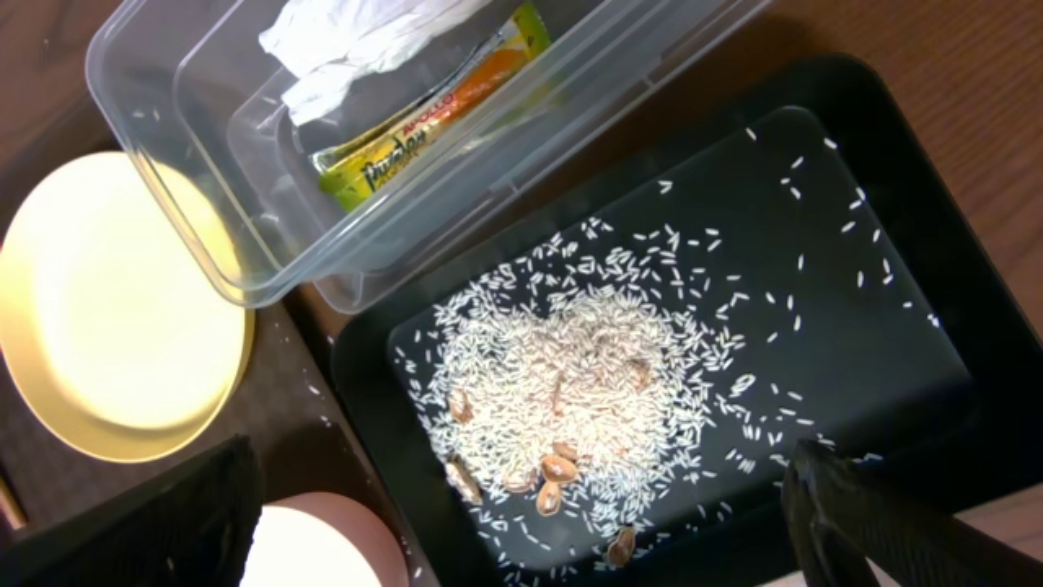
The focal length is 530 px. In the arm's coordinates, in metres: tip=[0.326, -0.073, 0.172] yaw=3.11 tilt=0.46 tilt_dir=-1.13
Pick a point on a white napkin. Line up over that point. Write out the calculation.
White napkin: pixel (338, 39)
Where the gripper would land: (597, 354)
Error right in the image ≈ -0.125 m
Error up in the image ≈ 0.156 m
Image right, in the arm's axes = (cos(yaw), sin(yaw)) = (cos(3.11), sin(3.11)) = (-1.000, 0.032)
Image up, in the arm's axes = (-sin(yaw), cos(yaw)) = (-0.032, -1.000)
Move = error right * image right + error up * image up = -0.125 * (-1.000, 0.032) + 0.156 * (-0.032, -1.000) = (0.120, -0.160) m
New position = tip + move = (0.326, -0.073) + (0.120, -0.160) = (0.446, -0.233) m
Length of the move = sqrt(0.120^2 + (-0.160)^2) = 0.200 m
Lined up before the move (within 0.02 m)? 0.200 >= 0.02, so no
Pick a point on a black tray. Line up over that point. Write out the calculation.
Black tray: pixel (929, 405)
Where the gripper would land: (597, 354)
Error right in the image ≈ 0.148 m
Error up in the image ≈ -0.018 m
Image right, in the arm's axes = (cos(yaw), sin(yaw)) = (cos(3.11), sin(3.11)) = (-1.000, 0.032)
Image up, in the arm's axes = (-sin(yaw), cos(yaw)) = (-0.032, -1.000)
Move = error right * image right + error up * image up = 0.148 * (-1.000, 0.032) + (-0.018) * (-0.032, -1.000) = (-0.147, 0.023) m
New position = tip + move = (0.326, -0.073) + (-0.147, 0.023) = (0.179, -0.050) m
Length of the move = sqrt((-0.147)^2 + 0.023^2) = 0.149 m
Lined up before the move (within 0.02 m)? 0.149 >= 0.02, so no
